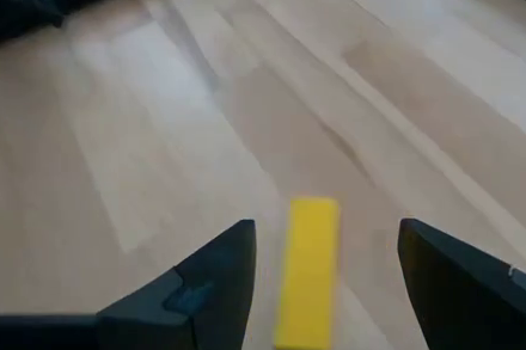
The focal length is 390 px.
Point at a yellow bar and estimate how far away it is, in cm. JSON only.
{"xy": [303, 332], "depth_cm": 17.2}
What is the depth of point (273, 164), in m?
0.241
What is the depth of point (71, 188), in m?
0.249
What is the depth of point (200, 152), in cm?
25.3
